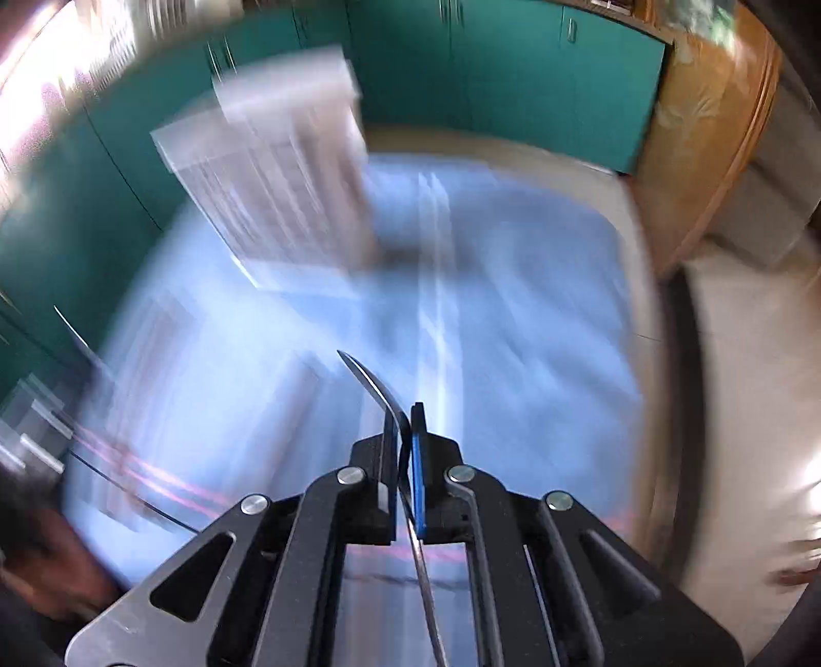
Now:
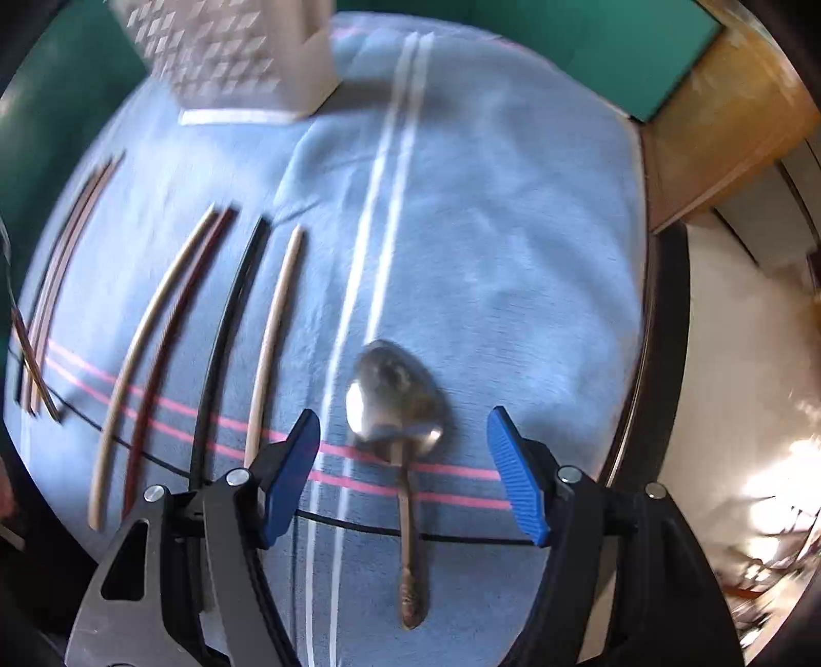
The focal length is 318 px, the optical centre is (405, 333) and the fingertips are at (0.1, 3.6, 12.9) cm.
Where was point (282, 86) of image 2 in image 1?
[335, 248]
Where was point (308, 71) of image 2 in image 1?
[357, 234]
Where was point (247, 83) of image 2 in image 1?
[303, 243]
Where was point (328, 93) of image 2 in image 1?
[370, 248]
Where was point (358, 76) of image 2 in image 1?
[389, 227]
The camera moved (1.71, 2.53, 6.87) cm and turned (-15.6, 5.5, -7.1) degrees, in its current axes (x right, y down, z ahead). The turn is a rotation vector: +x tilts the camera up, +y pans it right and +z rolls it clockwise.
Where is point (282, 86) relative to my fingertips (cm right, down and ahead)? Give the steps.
Match in image 1: (335, 248)
Lens distortion: too large to triangulate
Estimated depth ≈ 15.7 cm
Right of the camera ≈ -8.5 cm
Down from the camera ≈ -17.1 cm
Offset = (right, down, depth) - fingertips = (-8.5, -17.1, 15.7) - (0.1, 3.6, 12.9) = (-8.6, -20.7, 2.8) cm
If I closed now, would that point be between the fingertips? no
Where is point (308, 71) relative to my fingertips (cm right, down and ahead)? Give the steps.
Match in image 1: (357, 234)
Lens distortion: too large to triangulate
Estimated depth ≈ 14.4 cm
Right of the camera ≈ -6.2 cm
Down from the camera ≈ -16.8 cm
Offset = (right, down, depth) - fingertips = (-6.2, -16.8, 14.4) - (0.1, 3.6, 12.9) = (-6.3, -20.4, 1.5) cm
If I closed now, would that point be between the fingertips? no
